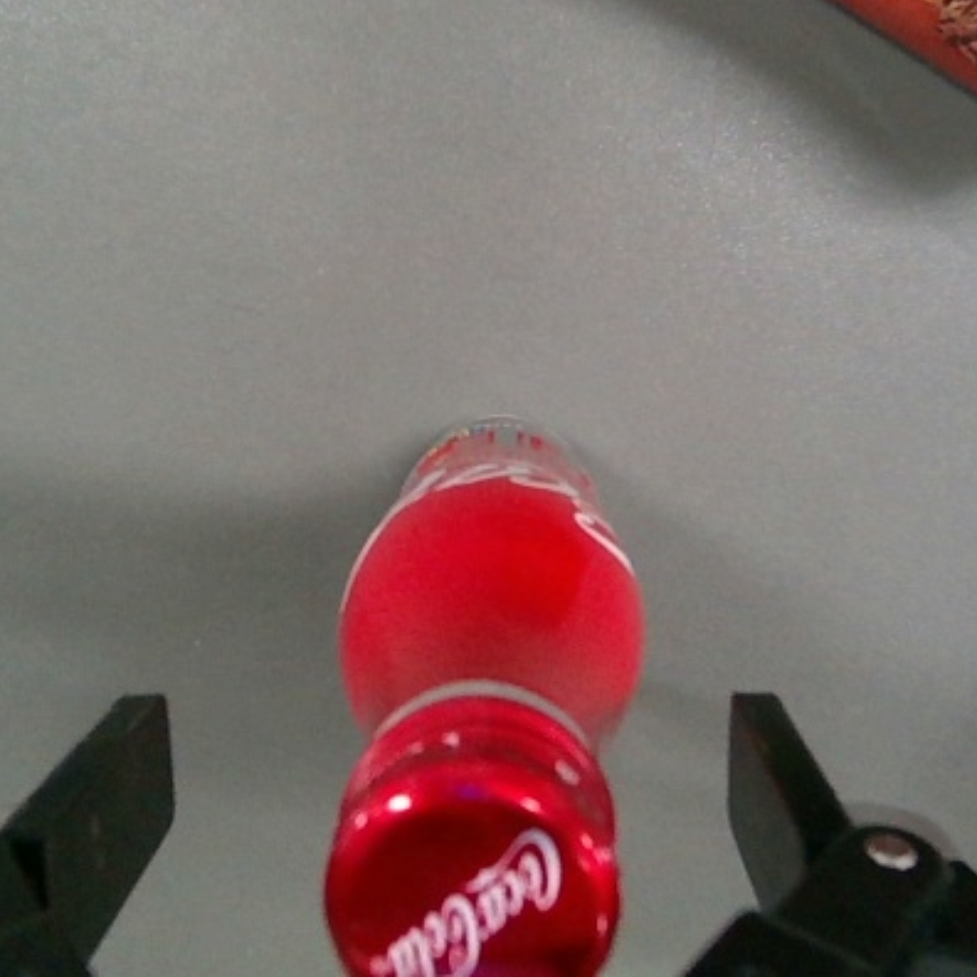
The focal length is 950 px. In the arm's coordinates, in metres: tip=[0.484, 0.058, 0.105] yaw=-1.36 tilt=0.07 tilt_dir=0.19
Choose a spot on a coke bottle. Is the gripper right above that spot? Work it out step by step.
Coke bottle: pixel (489, 756)
Where the gripper would land: (468, 548)
Offset right in the picture ≈ 0.009 m
Offset up in the picture ≈ 0.022 m (measured in the arm's xy plane; from this camera angle, the point appears below the landing spot)
Picture right, in the arm's axes = (cos(yaw), sin(yaw)) = (cos(-1.36), sin(-1.36)) = (0.209, -0.978)
Picture up, in the arm's axes = (-sin(yaw), cos(yaw)) = (0.978, 0.209)
Move = offset right * picture right + offset up * picture up = 0.009 * (0.209, -0.978) + 0.022 * (0.978, 0.209) = (0.023, -0.004) m
Target = tip + move = (0.484, 0.058) + (0.023, -0.004) = (0.507, 0.054) m
Length of the move = sqrt(0.023^2 + (-0.004)^2) = 0.023 m
Lined up (within 0.02 m)? 0.023 >= 0.02, so no
